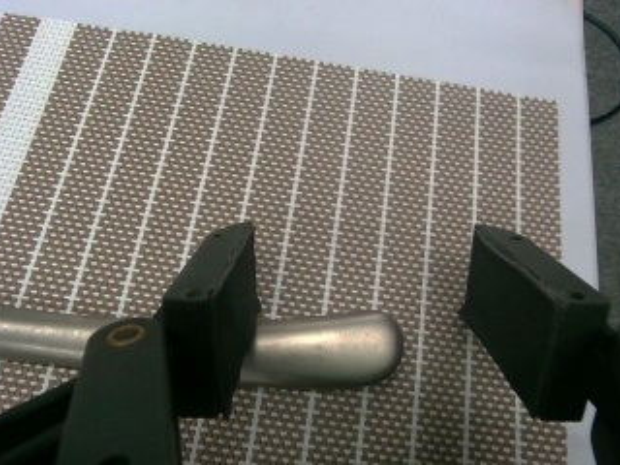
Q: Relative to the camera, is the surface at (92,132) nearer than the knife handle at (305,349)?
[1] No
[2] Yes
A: 1
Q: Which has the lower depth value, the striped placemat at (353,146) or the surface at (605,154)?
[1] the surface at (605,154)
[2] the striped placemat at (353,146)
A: 2
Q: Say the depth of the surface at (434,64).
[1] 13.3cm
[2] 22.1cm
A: 1
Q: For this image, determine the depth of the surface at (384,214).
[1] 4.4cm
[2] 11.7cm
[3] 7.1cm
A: 2
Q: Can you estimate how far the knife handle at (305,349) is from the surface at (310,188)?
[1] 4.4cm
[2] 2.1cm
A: 1
